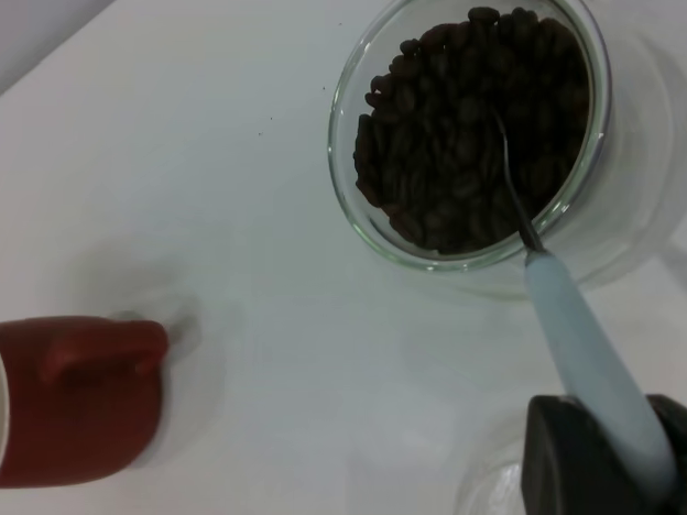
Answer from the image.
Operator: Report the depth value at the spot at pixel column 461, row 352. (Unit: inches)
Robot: 10.5
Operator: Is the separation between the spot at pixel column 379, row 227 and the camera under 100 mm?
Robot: no
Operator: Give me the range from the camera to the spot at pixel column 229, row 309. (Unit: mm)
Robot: 351
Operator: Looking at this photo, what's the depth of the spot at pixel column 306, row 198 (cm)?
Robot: 32.4
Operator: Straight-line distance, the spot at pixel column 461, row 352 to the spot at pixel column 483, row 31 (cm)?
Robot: 12.3
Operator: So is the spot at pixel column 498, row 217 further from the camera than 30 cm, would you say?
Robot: no
